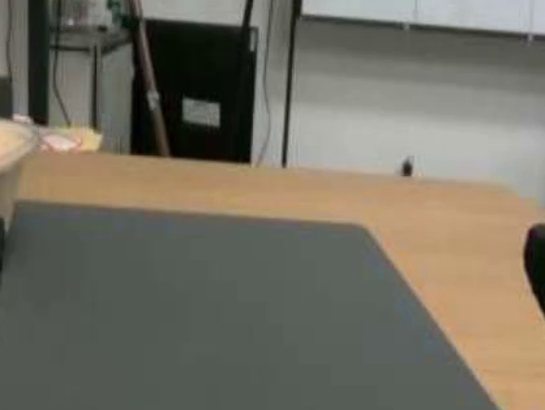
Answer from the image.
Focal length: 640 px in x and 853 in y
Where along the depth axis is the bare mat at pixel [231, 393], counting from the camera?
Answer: About 0.33 m.
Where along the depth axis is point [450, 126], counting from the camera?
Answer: About 3.10 m.
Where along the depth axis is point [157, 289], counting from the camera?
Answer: About 0.44 m.
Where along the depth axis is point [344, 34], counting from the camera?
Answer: About 2.99 m.
